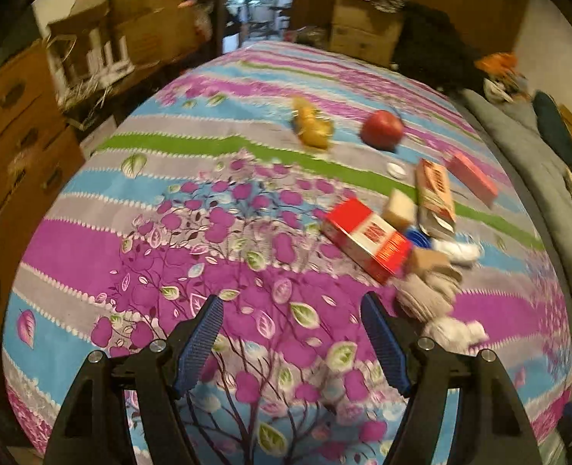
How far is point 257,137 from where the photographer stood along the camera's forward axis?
1.057 ft

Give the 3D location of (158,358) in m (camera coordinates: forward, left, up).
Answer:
(0.064, 0.044, -0.043)

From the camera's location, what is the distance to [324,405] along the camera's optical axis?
0.137m

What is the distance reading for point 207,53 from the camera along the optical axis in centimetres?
132.1

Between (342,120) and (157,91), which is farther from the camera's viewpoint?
(157,91)

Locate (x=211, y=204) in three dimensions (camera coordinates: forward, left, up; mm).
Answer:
(241, 79, 30)

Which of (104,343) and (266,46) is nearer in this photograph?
(104,343)

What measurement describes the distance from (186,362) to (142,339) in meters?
0.120

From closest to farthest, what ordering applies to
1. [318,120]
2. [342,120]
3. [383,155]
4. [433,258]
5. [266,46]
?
1. [433,258]
2. [318,120]
3. [383,155]
4. [342,120]
5. [266,46]

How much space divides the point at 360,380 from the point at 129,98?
1.225m

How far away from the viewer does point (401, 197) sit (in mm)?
243

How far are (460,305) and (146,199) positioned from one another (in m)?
0.385

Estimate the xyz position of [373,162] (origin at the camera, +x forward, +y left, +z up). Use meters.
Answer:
(0.340, -0.136, 0.111)

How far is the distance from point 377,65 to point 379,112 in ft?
4.255

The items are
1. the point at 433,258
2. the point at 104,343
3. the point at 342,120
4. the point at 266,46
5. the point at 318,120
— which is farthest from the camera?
the point at 266,46

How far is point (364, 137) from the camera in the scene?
1.232 ft

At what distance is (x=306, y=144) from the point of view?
1.075 feet

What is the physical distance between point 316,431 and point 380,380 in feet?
0.218

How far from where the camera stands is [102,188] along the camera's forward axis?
0.775 feet

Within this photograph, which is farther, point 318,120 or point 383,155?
point 383,155

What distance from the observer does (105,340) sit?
5.41 inches

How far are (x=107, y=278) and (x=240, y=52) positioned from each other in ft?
2.744

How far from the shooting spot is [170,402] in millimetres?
47
